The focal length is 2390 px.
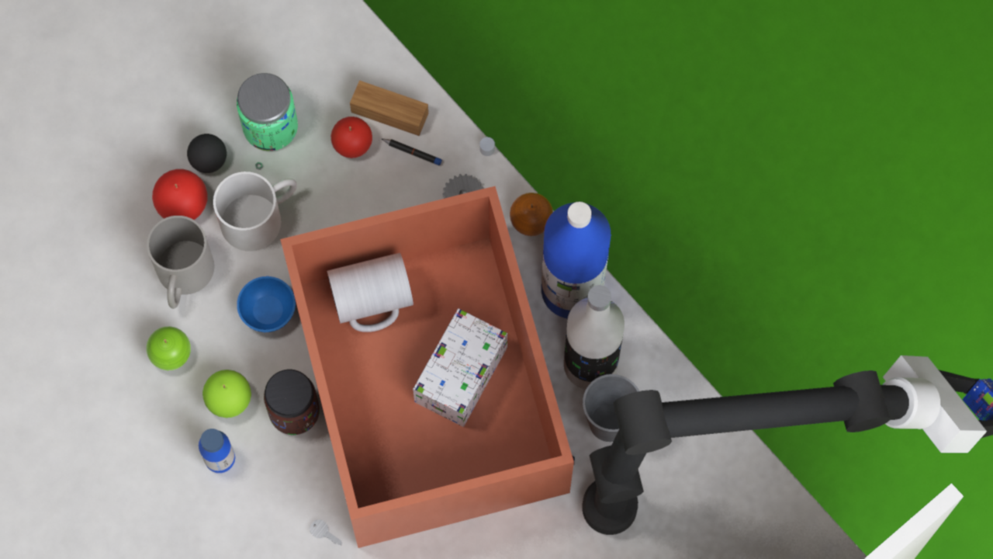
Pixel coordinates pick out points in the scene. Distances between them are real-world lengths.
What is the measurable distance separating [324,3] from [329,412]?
0.695m

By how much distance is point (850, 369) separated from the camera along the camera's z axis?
13.096 feet

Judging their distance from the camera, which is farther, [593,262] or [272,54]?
[272,54]

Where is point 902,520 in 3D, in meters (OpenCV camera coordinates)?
(0.665, 0.395, 3.908)

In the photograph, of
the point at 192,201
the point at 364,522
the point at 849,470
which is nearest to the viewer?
the point at 364,522

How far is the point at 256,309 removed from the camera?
3362 millimetres

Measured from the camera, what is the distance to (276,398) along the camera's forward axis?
126.94 inches

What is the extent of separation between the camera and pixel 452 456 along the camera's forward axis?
329.5cm

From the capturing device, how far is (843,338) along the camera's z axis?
4.009 meters

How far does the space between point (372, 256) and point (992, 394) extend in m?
0.870

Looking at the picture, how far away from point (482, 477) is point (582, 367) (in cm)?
22.9

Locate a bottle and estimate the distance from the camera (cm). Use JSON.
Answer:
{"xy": [593, 338], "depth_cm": 313.4}

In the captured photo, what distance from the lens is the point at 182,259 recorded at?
11.109 feet

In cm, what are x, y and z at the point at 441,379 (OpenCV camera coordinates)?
(-7.5, 13.6, 326.0)

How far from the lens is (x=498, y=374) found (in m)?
3.333

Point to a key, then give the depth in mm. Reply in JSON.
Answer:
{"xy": [323, 531], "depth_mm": 3260}

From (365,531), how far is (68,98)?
31.59 inches

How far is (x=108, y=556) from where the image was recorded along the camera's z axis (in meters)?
3.252
